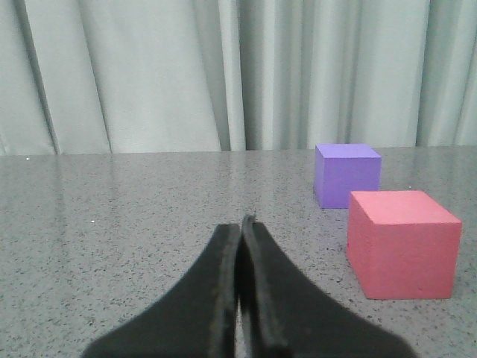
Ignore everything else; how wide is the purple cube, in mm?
70
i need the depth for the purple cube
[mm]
396
